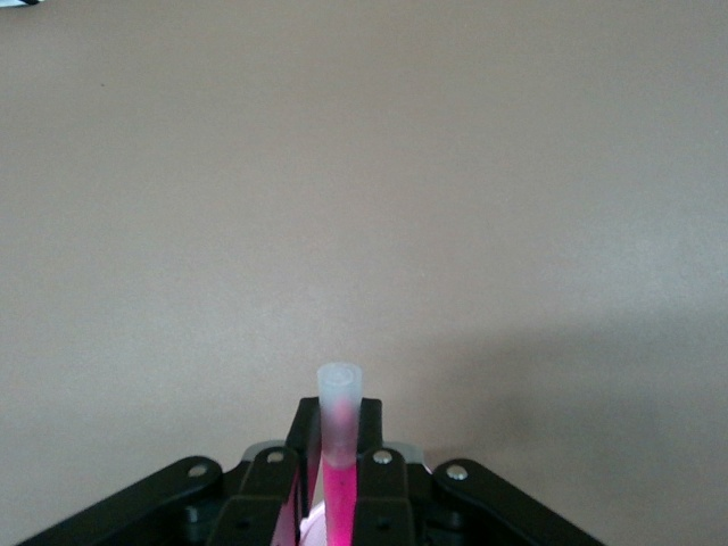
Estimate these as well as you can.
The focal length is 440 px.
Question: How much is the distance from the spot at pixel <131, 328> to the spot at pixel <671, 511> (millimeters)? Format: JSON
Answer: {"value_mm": 399}

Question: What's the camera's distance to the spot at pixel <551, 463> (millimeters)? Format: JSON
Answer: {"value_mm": 297}

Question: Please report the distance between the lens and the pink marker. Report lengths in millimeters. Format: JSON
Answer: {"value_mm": 156}

